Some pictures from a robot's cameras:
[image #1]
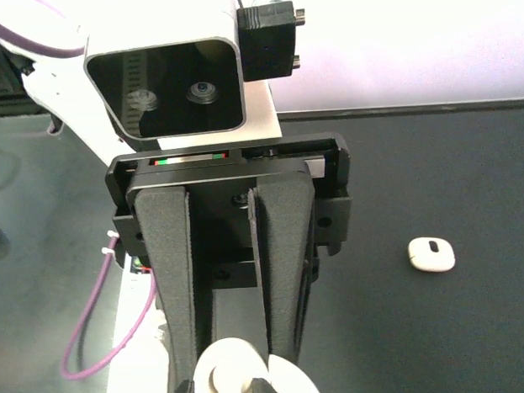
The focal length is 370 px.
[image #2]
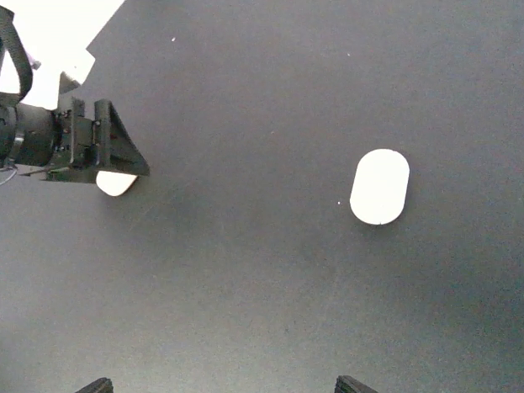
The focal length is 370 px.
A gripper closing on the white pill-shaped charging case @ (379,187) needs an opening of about 41 millimetres.
